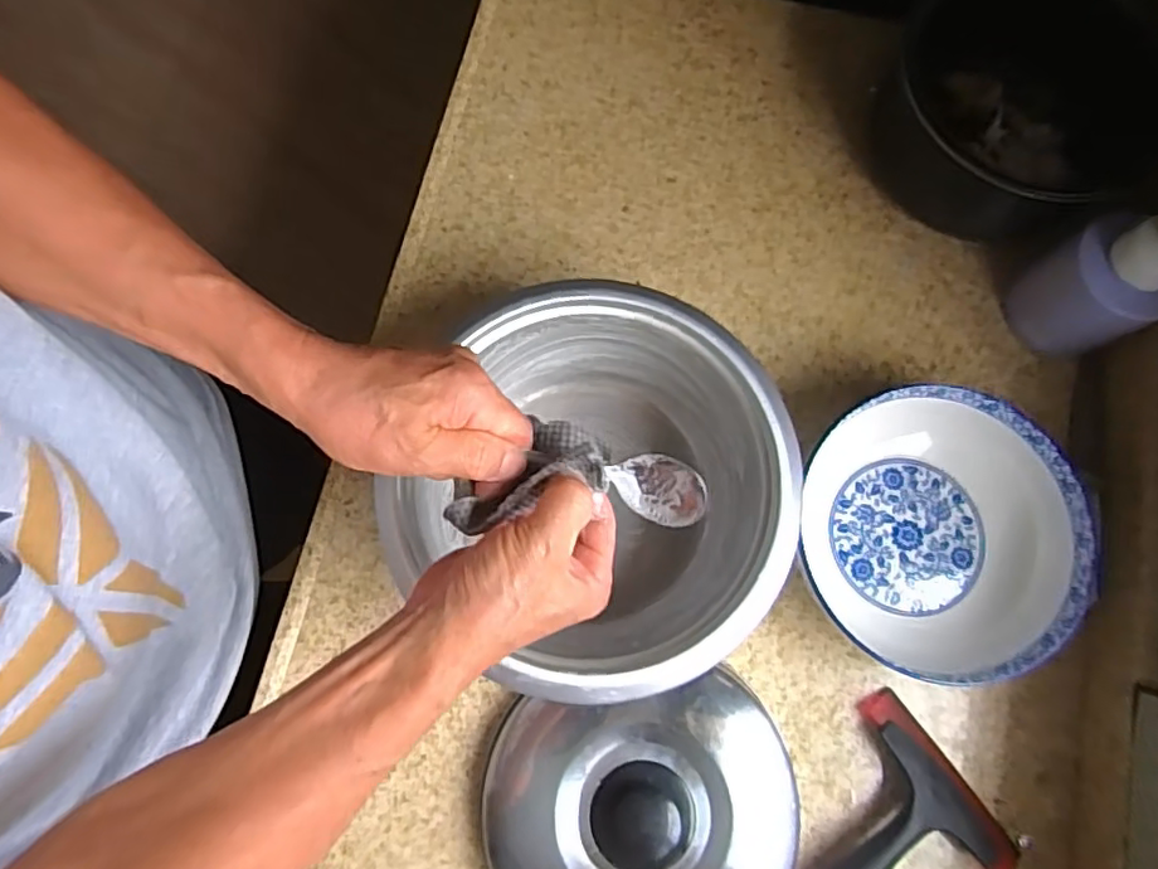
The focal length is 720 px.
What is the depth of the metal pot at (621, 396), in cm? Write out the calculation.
Opposite edges: (373, 484), (802, 484)
Physical span ≈ 29.6 cm
Span in the image = 802 - 373 = 429 px
Distance from the camera = focal length × physical span / span in the image = 720 × 29.6 / 429 = 49.7 cm
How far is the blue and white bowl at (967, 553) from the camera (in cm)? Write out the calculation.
Opposite edges: (947, 385), (947, 686)
Physical span ≈ 21.7 cm
Span in the image = 686 - 385 = 301 px
Distance from the camera = focal length × physical span / span in the image = 720 × 21.7 / 301 = 51.9 cm
